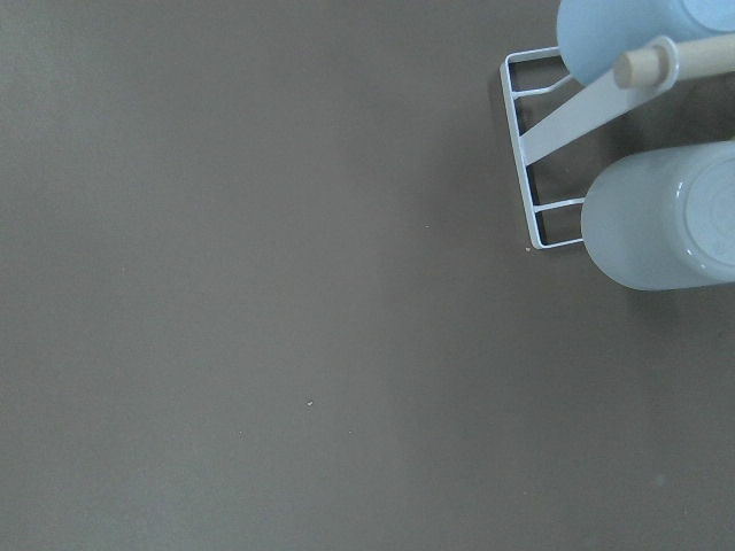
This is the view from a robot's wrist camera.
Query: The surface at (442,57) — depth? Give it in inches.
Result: About 14.3 in.
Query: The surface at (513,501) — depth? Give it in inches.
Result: About 14.6 in.
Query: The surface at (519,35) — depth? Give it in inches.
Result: About 14.4 in.
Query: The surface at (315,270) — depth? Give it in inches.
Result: About 14.4 in.
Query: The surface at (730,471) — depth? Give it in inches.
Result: About 14.8 in.
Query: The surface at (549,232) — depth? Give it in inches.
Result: About 14.5 in.
